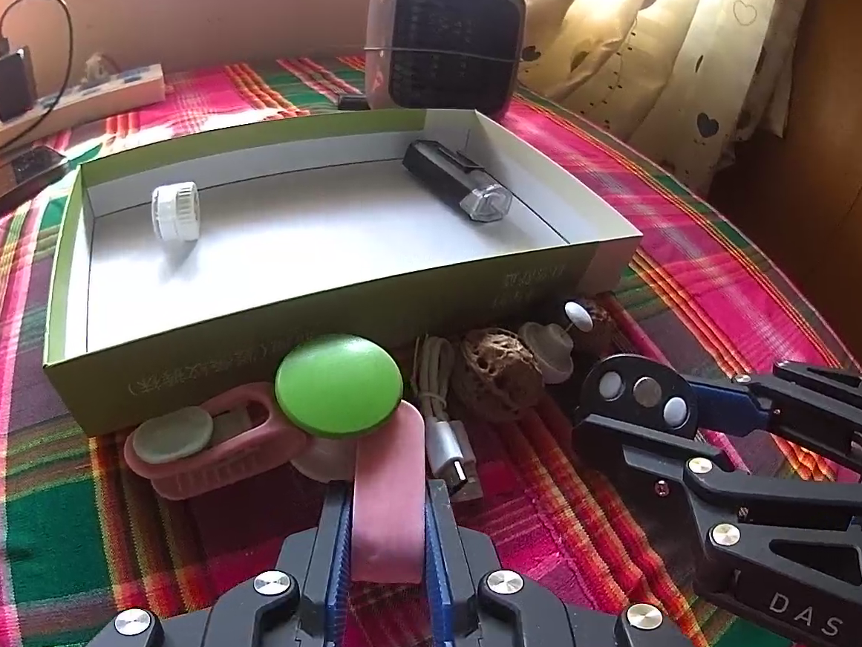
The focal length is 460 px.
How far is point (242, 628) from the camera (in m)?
0.07
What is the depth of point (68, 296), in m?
0.13
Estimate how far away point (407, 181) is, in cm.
24.5
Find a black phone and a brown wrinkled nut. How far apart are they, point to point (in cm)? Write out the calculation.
Black phone: pixel (27, 172), depth ≈ 21.8 cm
Brown wrinkled nut: pixel (497, 384), depth ≈ 13.6 cm
Gap in the image plane ≈ 31.1 cm
Depth gap = 21.8 − 13.6 = 8.2 cm
Distance = √(gap in the image plane² + depth gap²) = √(31.1² + 8.2²) = 32.2 cm
